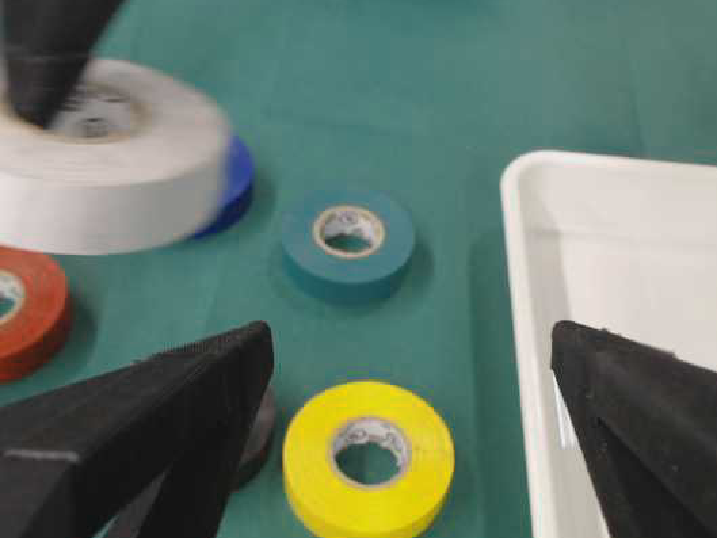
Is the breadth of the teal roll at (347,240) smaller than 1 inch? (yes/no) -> No
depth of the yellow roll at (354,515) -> Around 14.2 inches
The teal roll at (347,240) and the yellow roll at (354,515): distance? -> Around 6.7 inches
